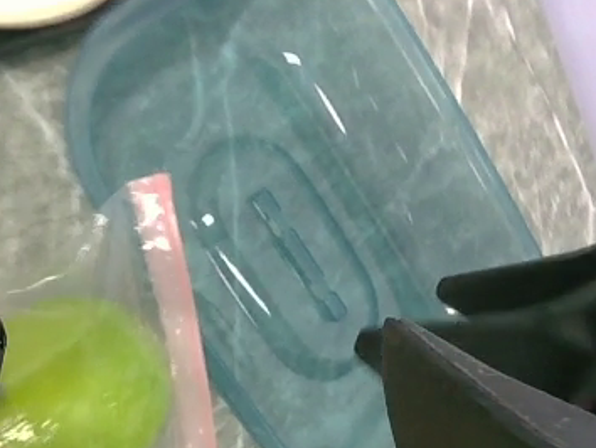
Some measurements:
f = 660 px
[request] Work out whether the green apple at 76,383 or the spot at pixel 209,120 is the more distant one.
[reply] The spot at pixel 209,120 sits farther back.
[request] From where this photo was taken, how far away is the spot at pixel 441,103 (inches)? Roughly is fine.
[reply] Roughly 22 inches.
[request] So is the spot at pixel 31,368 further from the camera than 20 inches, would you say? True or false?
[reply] False.
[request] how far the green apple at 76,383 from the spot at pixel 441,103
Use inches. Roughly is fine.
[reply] 16 inches or so.
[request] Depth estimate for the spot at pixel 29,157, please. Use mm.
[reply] Its depth is about 363 millimeters.
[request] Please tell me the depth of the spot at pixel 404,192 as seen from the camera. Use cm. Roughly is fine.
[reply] It's roughly 53 centimeters from the lens.
